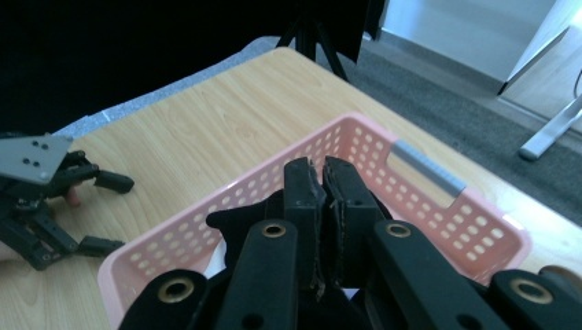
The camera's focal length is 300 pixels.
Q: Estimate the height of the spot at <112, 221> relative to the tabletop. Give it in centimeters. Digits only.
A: 0.0
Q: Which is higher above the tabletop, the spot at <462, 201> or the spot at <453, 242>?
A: spot at <462, 201>
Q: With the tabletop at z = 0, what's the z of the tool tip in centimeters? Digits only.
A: 21.9
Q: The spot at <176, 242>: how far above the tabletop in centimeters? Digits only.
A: 5.4
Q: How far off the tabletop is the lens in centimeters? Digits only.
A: 31.1
